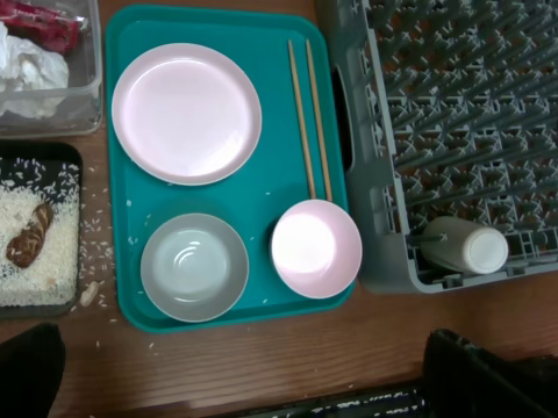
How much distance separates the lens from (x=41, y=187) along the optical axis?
1.344ft

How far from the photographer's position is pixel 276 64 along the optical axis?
0.535 metres

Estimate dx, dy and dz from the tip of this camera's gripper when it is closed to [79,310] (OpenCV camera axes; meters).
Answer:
(-0.217, 0.082, 0.314)

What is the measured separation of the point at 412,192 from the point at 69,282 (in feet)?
1.524

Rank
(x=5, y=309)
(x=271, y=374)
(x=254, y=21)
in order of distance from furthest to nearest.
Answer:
(x=254, y=21), (x=271, y=374), (x=5, y=309)

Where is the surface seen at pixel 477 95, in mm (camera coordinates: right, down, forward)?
(301, -173, 602)

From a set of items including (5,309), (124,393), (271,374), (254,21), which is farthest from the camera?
(254,21)

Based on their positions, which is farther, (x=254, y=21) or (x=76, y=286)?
(x=254, y=21)

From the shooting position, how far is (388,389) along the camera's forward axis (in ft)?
1.687

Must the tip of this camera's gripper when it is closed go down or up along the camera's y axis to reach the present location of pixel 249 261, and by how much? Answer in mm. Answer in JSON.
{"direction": "down", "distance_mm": 27}

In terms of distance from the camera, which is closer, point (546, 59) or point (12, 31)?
point (12, 31)

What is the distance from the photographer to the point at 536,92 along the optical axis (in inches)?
25.68

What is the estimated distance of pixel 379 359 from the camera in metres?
0.525

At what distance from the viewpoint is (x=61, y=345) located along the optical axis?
0.294 ft

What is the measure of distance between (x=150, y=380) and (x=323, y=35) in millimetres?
520

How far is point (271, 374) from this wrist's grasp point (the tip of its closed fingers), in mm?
415

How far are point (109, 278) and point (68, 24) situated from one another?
29.0 centimetres

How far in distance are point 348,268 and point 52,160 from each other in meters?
0.380

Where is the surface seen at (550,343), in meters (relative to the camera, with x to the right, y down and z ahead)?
(0.421, 0.209, 0.622)

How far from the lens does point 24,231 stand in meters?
0.386

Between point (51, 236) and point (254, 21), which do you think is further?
point (254, 21)

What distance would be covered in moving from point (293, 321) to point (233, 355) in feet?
0.292

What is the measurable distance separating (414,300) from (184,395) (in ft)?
1.111

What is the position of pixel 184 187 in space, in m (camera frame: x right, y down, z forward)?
(-0.119, -0.027, 0.467)

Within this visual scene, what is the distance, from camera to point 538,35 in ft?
2.219

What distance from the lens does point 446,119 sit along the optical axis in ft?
1.899

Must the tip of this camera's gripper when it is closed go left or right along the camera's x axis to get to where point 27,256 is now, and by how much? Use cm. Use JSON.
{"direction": "left", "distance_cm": 25.9}
